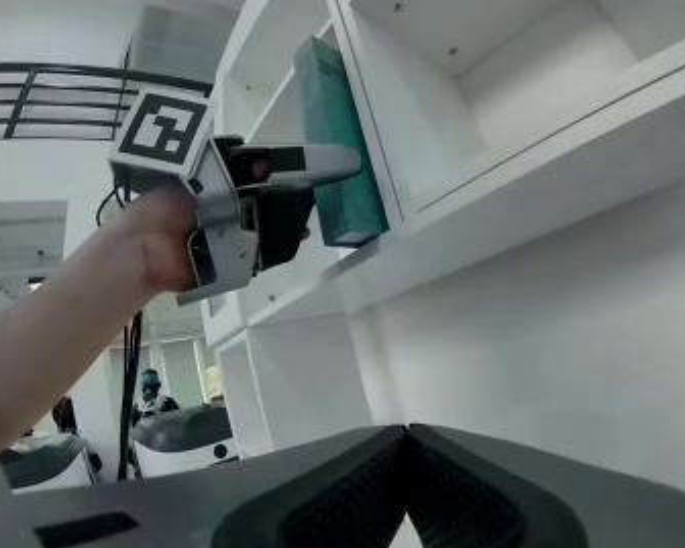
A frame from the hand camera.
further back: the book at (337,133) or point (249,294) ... point (249,294)
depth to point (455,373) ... 53 centimetres
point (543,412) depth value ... 39 centimetres
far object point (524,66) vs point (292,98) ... point (292,98)
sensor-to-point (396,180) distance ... 26 centimetres
